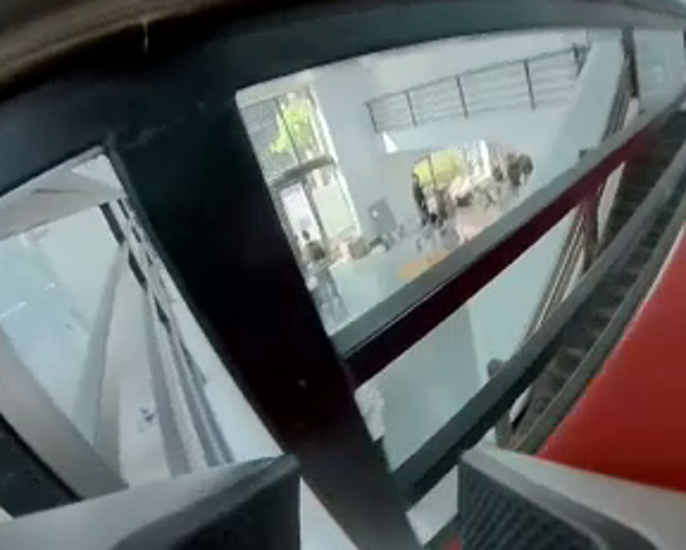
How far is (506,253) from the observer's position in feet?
1.037

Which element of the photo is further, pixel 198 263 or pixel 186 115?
pixel 198 263

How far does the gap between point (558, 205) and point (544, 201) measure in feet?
0.060

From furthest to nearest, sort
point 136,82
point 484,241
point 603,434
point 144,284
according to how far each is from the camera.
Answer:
point 144,284, point 484,241, point 603,434, point 136,82

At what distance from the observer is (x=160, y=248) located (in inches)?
5.78

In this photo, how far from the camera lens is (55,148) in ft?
0.353

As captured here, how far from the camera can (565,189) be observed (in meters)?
0.358

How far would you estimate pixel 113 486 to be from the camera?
6.77 inches

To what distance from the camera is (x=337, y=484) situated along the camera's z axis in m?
0.231

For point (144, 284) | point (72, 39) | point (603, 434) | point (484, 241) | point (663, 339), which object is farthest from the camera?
point (144, 284)

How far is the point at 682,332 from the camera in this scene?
0.177 meters

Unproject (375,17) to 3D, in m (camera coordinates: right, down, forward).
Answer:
(0.014, -0.126, 0.154)

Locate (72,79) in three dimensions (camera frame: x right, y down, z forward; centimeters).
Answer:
(-9.4, -6.7, 10.1)

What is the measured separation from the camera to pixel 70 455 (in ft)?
0.486

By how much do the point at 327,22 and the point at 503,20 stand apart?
14.2cm

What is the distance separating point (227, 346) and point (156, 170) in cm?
8.7

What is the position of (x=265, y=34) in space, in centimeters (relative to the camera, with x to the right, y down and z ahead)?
(-3.3, -9.8, 13.1)

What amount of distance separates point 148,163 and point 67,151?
0.031 metres

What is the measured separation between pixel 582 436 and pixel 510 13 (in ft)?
0.901

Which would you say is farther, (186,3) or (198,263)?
(198,263)

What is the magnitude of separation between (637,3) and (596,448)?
0.551 meters

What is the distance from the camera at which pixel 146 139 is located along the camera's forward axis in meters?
0.126

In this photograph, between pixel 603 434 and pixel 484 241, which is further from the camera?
pixel 484 241
